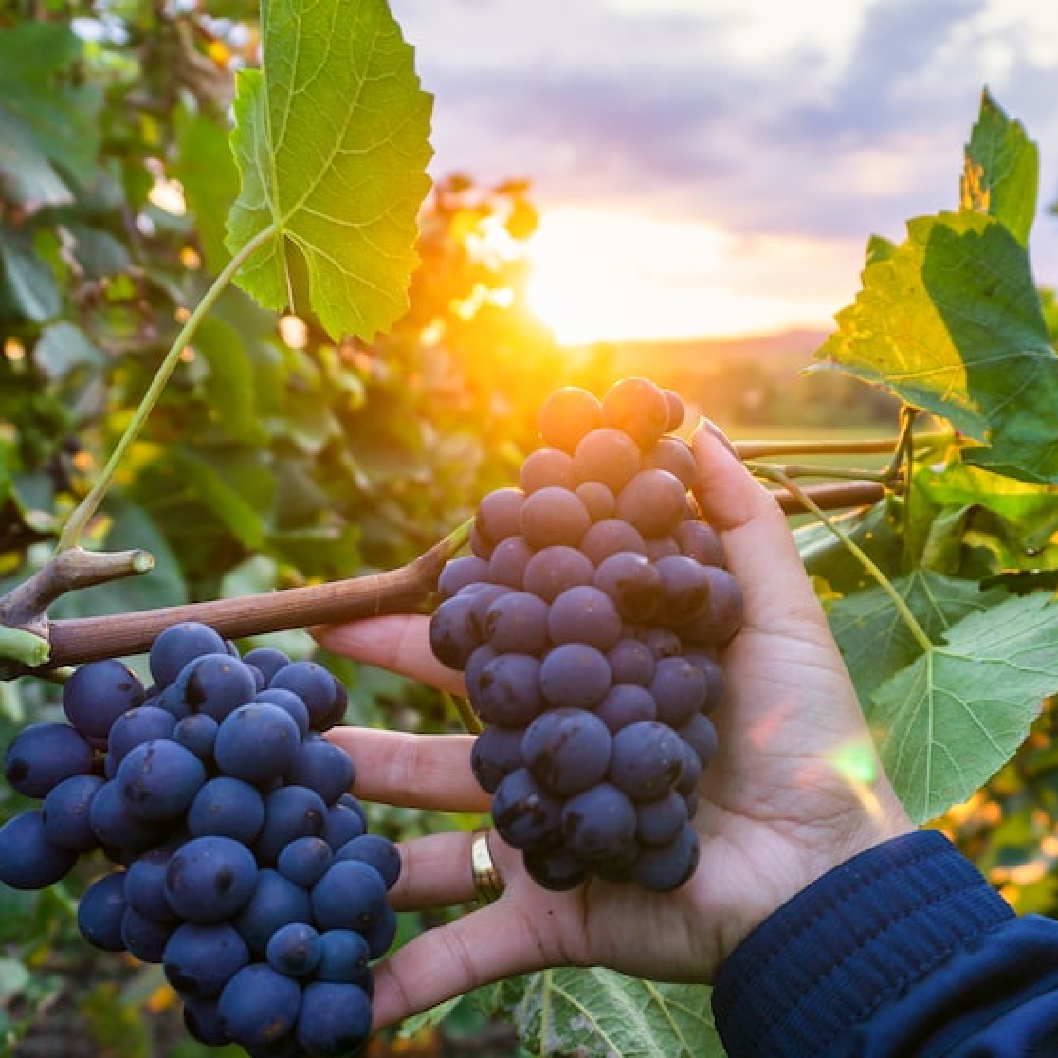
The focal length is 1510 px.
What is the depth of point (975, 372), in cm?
37.1
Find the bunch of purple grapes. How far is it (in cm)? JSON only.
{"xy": [594, 641], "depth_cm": 29.8}
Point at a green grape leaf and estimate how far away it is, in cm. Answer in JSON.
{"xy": [966, 344], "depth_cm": 36.9}
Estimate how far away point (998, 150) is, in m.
0.375
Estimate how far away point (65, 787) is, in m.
0.307
